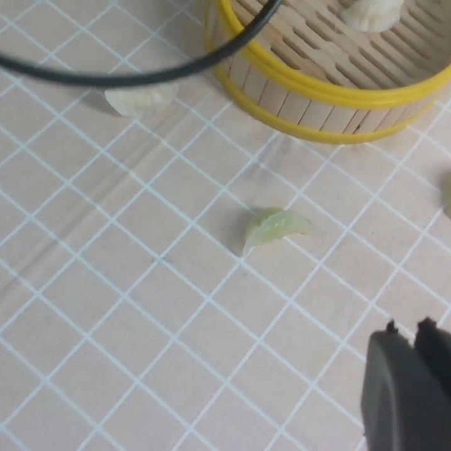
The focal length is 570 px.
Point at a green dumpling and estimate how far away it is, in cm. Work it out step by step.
Position in the image: (272, 226)
Opposite edges: (244, 234), (302, 215)
Size in pixels = √((302 - 244)² + (234 - 215)²) = 61 px
True size ≈ 4.6 cm
Depth = focal length · true size / size in pixels = 570 · 4.6 / 61 = 43.0 cm
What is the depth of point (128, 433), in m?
0.388
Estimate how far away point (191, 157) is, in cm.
47.5
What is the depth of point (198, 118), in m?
0.490
